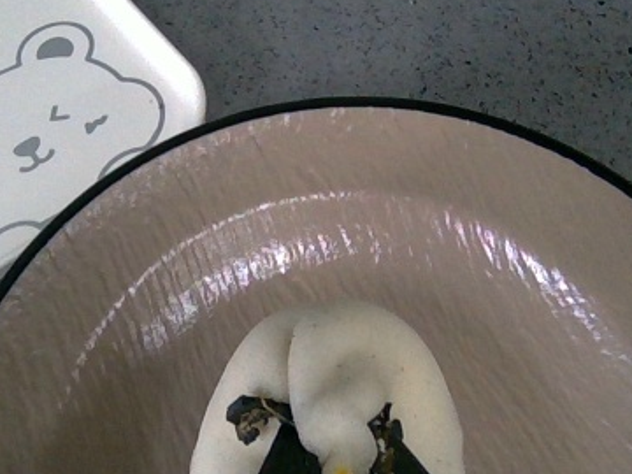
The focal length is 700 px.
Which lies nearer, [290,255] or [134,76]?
[290,255]

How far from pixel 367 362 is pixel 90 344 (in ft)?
0.414

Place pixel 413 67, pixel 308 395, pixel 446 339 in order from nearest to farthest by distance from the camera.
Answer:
pixel 308 395 → pixel 446 339 → pixel 413 67

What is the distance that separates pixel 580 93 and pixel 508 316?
127 mm

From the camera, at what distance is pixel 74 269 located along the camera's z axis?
200mm

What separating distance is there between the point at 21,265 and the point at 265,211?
75mm

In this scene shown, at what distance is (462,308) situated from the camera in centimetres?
21.3

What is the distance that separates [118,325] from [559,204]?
5.28 inches

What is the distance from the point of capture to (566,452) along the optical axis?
19.1 cm

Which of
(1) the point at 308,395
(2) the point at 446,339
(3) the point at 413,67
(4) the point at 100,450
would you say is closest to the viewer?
(1) the point at 308,395

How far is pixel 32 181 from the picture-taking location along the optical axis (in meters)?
0.281

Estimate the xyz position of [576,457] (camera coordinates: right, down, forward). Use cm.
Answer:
(7.0, 6.0, 19.0)

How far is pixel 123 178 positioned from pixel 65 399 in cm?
6.8

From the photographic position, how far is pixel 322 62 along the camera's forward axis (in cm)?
30.7

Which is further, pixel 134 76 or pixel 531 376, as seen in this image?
pixel 134 76

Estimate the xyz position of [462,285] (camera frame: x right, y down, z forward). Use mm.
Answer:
(44, 15, 216)

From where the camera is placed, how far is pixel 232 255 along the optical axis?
217 millimetres

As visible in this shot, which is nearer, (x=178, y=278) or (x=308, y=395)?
(x=308, y=395)

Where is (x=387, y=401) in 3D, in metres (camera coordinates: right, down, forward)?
(0.009, 0.022, 0.091)

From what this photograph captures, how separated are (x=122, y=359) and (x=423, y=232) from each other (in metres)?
0.099

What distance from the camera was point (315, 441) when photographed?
0.084 metres

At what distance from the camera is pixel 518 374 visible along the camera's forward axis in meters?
0.203

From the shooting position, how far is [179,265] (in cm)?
21.2
